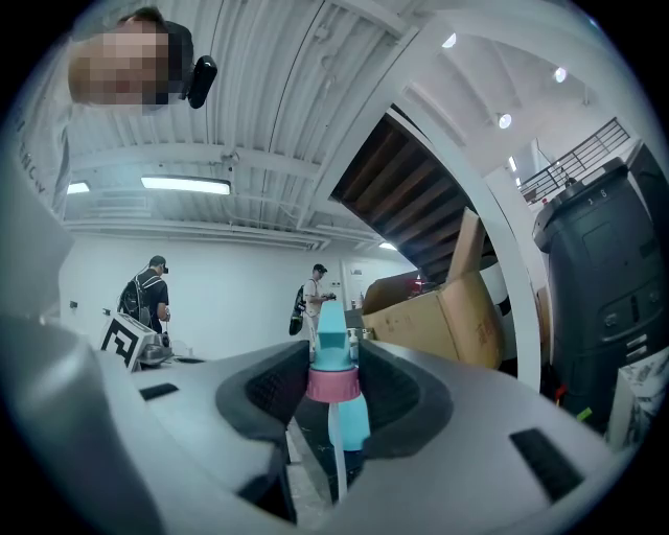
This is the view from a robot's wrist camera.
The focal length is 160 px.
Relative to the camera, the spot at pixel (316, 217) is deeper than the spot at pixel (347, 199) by 0.5 metres.
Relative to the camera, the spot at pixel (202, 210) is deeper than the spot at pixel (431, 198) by 0.6 metres.
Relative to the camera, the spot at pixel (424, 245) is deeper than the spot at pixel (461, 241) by 1.8 metres.
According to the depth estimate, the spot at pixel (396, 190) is 1.8 metres from the camera.
